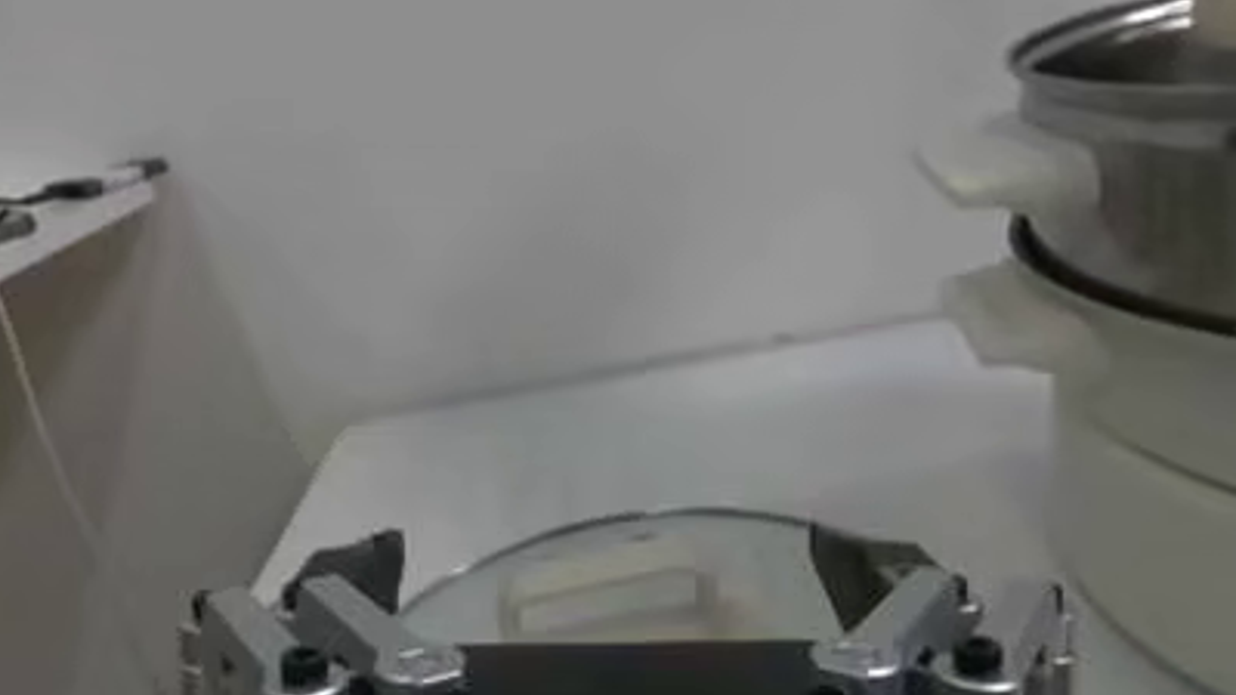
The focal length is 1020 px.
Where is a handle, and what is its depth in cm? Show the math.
Position in the image: (1024, 332)
Edge pixels: (992, 366), (1047, 298)
Apparent span = sqrt((1047 - 992)^2 + (366 - 298)^2) = 87 px
Real span ≈ 3.3 cm
Distance = focal length * real span / apparent span = 1020 * 3.3 / 87 = 38.7 cm
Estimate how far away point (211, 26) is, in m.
0.704
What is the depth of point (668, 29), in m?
0.681
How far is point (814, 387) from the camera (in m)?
0.666
